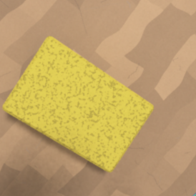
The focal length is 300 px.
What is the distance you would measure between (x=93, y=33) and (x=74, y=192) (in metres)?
0.137

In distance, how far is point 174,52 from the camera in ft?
0.850

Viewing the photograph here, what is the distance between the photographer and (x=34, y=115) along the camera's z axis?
0.696 feet

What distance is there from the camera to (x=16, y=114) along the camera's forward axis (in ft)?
0.688

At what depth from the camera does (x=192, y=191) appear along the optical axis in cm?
28.0

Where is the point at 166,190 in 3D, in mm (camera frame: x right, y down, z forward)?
(64, 85, 275)

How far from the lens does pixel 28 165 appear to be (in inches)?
9.89

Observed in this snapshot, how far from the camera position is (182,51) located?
260mm

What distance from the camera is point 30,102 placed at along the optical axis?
0.210 meters

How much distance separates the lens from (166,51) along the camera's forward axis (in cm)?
25.8

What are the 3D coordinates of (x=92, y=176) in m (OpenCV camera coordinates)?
(-0.005, 0.069, 0.262)
